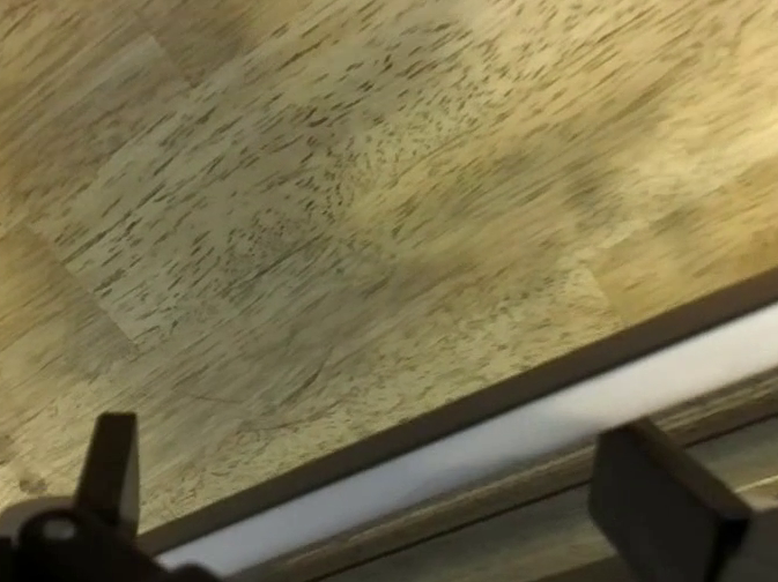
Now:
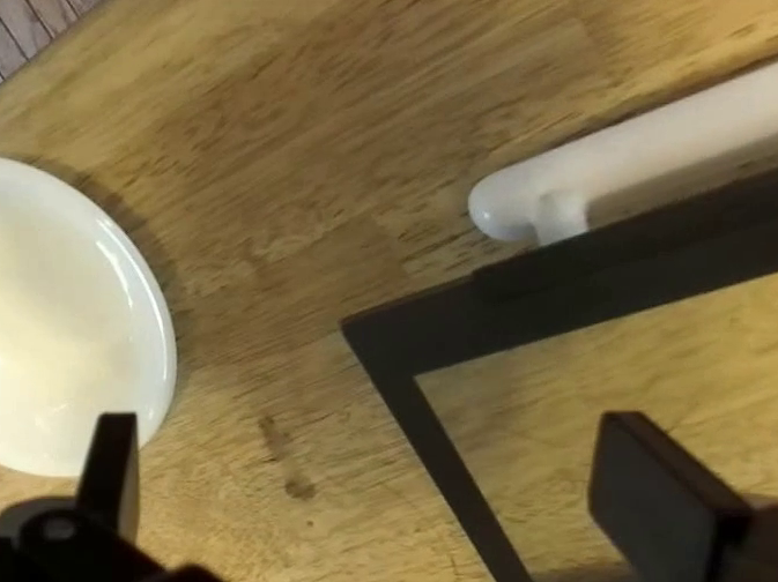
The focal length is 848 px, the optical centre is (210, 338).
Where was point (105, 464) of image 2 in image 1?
on the gripper
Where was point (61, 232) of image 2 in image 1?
out of view
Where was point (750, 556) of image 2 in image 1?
on the gripper
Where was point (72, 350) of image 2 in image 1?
out of view
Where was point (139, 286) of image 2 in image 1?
out of view
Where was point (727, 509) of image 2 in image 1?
on the gripper
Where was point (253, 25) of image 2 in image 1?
out of view
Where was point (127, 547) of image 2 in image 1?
on the gripper
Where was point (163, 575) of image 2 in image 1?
on the gripper
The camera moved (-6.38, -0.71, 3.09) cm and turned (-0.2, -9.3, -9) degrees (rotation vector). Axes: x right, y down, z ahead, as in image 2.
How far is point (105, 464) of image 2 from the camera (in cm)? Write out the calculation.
Match in image 1: it moves with the camera, so can't triangulate
Estimated depth ≈ 13.4 cm
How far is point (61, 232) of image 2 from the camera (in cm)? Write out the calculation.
Match in image 1: out of view, so can't triangulate
Estimated depth ≈ 31.1 cm
